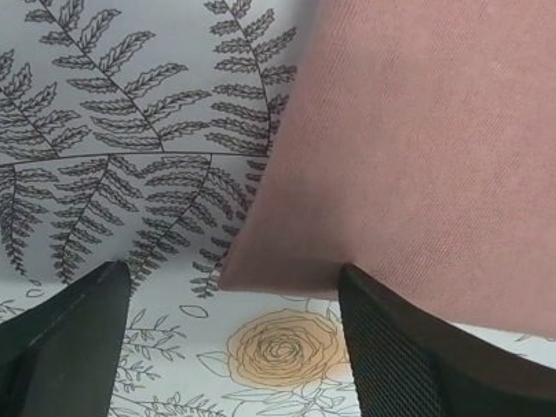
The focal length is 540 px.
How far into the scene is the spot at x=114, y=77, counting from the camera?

11.4 cm

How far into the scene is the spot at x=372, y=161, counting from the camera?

12.6 cm

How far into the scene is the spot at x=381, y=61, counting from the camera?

11.1 cm

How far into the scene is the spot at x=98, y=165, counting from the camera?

12.7 cm

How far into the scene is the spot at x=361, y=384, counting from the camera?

12.3 cm

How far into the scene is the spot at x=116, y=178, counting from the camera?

13.0 cm

